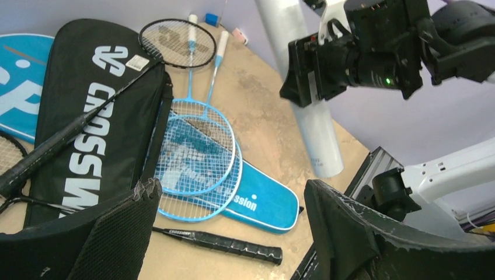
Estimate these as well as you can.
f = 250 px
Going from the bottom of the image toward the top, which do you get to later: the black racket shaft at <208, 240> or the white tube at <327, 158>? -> the white tube
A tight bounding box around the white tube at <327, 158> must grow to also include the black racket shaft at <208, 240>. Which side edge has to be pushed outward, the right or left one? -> left
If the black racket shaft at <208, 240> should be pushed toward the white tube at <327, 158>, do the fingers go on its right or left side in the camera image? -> left
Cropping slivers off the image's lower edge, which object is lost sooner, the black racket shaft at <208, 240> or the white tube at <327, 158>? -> the black racket shaft
